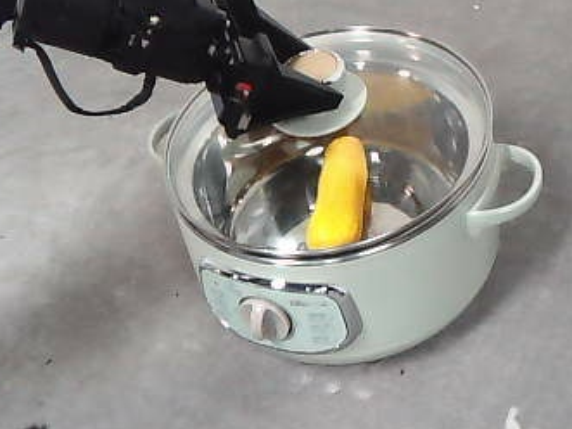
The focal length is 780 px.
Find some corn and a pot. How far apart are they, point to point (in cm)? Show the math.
Corn: pixel (339, 194), depth ≈ 60.2 cm
Pot: pixel (344, 272), depth ≈ 49.9 cm
Offset across the image ≈ 6.3 cm
Depth offset = 60.2 - 49.9 = 10.3 cm
Straight-line distance = √(offset across the image² + depth offset²) = √(6.3² + 10.3²) = 12.1 cm
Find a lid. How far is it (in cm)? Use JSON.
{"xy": [413, 116], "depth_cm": 60.2}
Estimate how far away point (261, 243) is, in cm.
65.6
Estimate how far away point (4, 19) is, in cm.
41.7
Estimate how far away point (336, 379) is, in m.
0.595
